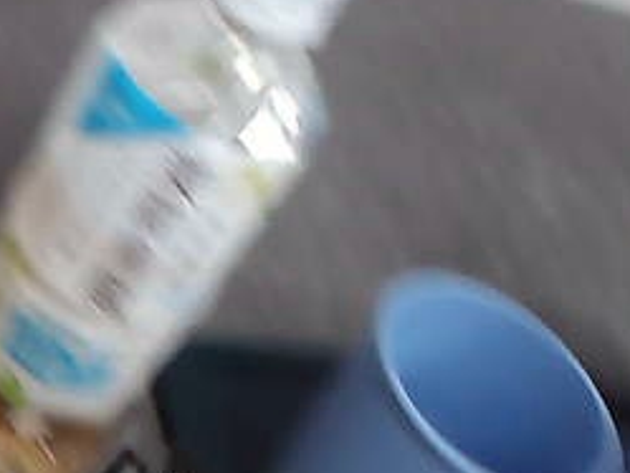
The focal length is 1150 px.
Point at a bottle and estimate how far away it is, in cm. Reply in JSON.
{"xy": [183, 125], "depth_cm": 27.3}
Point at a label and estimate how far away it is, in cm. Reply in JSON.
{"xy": [127, 218], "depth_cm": 28.9}
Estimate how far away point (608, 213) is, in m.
0.687
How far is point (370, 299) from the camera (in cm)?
53.7
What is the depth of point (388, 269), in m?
0.559
